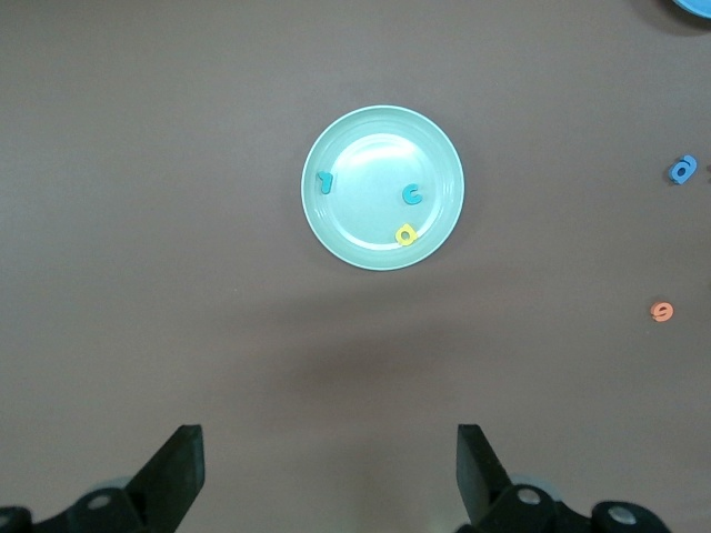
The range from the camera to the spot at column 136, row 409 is 0.596 meters.
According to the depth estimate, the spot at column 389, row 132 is 0.526 meters from the camera.
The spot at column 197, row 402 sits 0.595 meters from the camera.
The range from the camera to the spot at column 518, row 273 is 0.566 meters.
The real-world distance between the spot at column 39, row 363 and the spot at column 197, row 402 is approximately 0.221 meters.
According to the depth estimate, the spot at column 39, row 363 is 0.585 meters from the camera.
